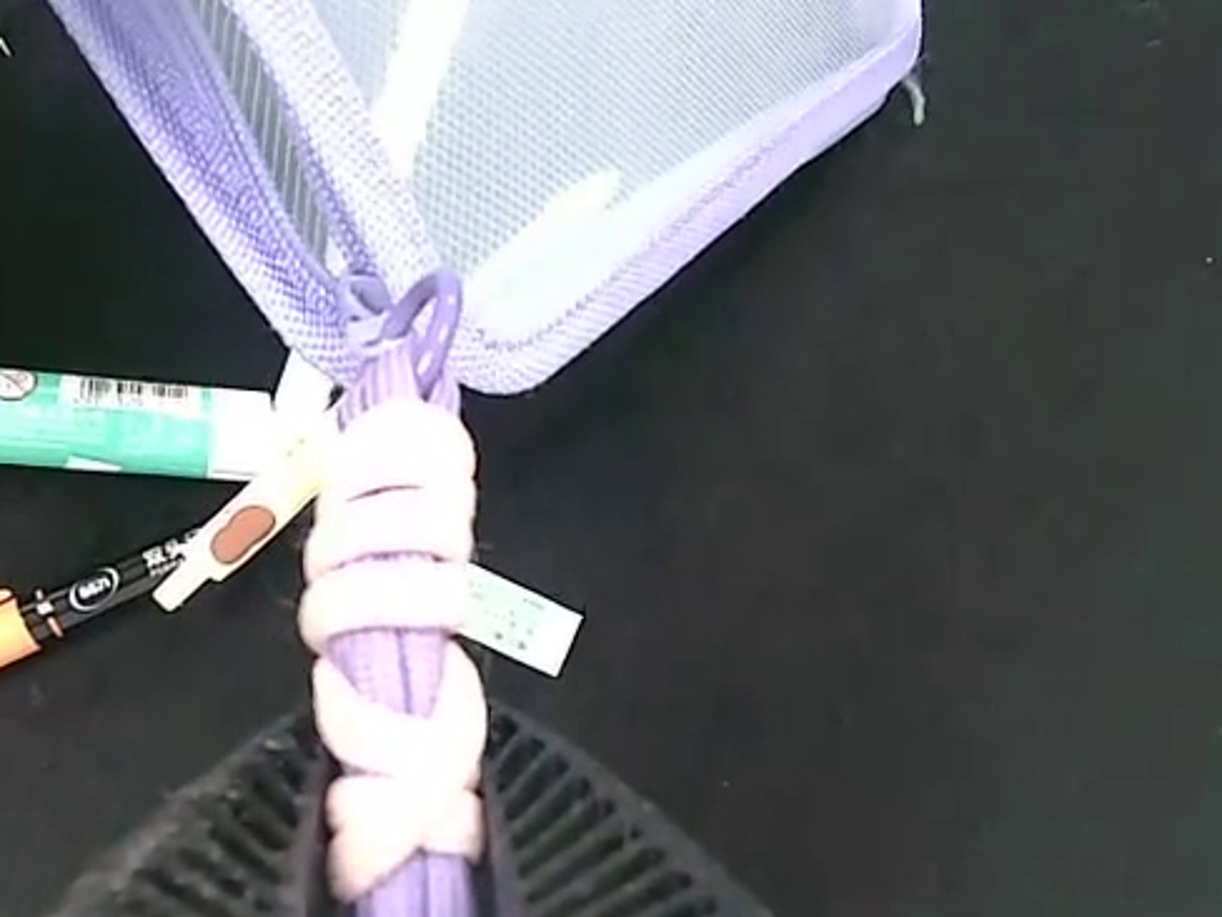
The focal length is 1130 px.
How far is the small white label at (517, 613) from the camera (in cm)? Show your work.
Physical size: about 1.7 cm
Endpoints: (499, 653), (528, 589)
Apparent size = sqrt((528 - 499)^2 + (653 - 589)^2) = 70 px
Depth = focal length * physical size / apparent size = 1130 * 1.7 / 70 = 27.4 cm
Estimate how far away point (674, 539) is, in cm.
28.0
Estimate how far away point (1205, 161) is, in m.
0.31
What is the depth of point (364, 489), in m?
0.12
